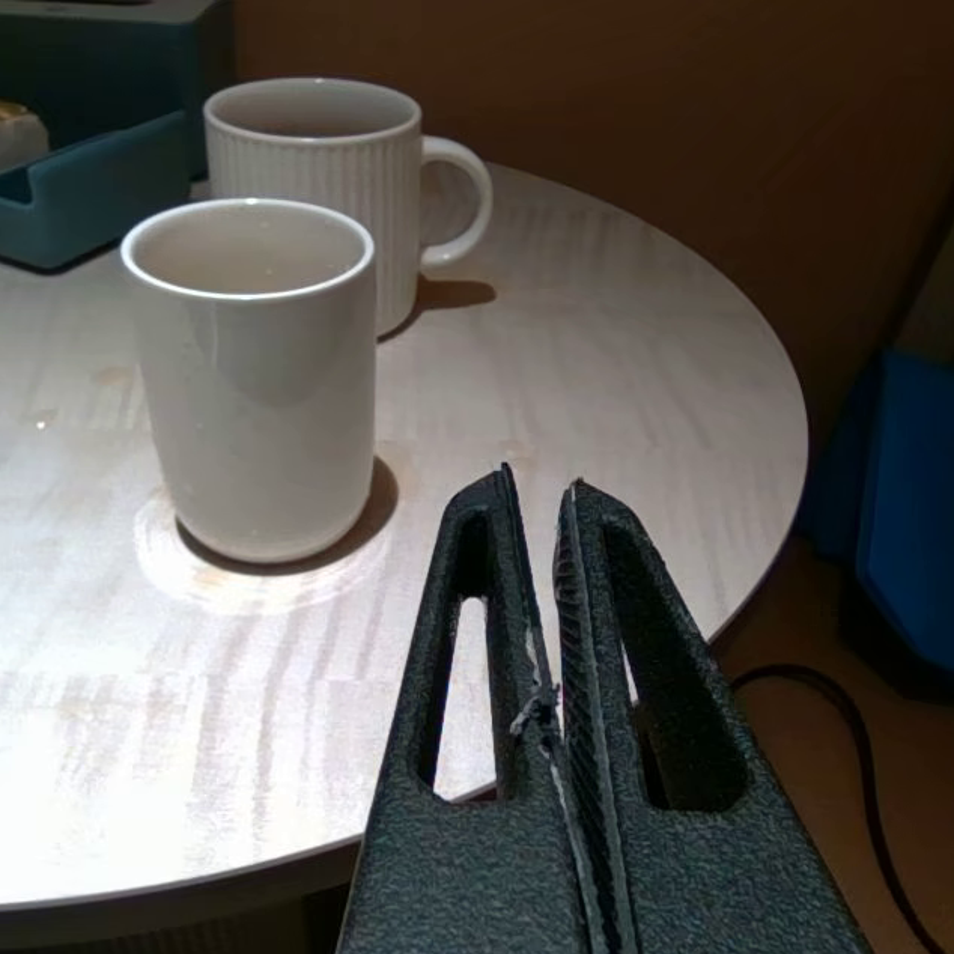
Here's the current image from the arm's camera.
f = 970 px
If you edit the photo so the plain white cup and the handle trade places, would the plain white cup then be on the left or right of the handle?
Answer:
right
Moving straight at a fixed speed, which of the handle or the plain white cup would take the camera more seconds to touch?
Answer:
the handle
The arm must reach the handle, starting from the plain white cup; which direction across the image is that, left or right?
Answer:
right
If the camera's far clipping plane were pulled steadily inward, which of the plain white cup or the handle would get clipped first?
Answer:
the handle
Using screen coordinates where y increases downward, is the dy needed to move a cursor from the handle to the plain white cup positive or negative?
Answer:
positive
